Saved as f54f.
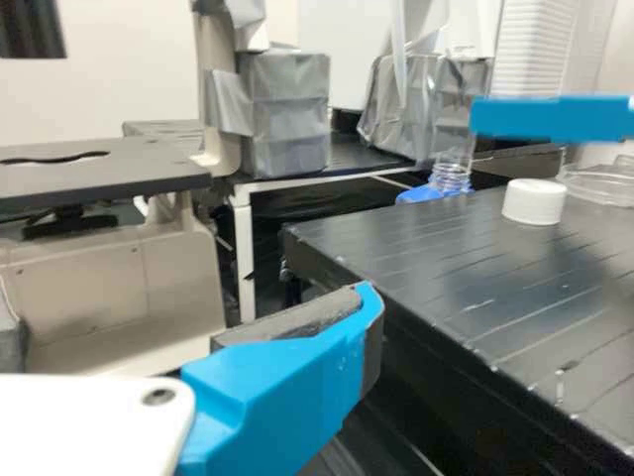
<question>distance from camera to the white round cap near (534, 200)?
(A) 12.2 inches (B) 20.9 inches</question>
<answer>A</answer>
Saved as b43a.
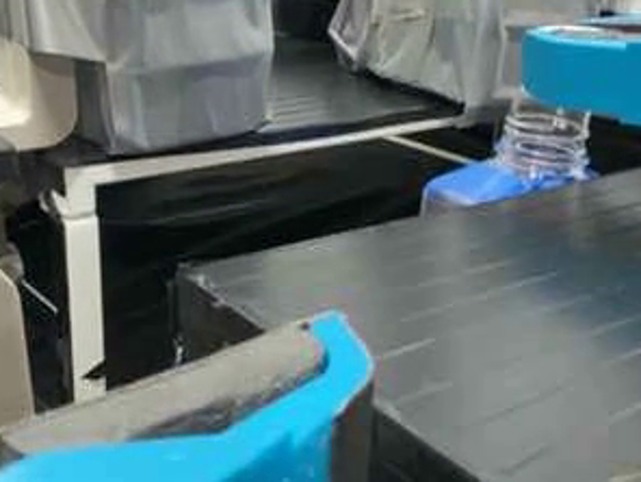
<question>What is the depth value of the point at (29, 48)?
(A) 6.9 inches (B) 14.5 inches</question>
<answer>B</answer>
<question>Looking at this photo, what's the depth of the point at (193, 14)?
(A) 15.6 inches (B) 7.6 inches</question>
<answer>A</answer>
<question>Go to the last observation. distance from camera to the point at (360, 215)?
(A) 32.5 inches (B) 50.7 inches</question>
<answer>A</answer>
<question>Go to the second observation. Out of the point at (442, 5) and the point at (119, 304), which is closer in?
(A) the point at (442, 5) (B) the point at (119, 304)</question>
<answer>A</answer>
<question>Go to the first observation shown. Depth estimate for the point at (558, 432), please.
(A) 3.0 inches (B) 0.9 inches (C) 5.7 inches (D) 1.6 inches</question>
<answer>C</answer>
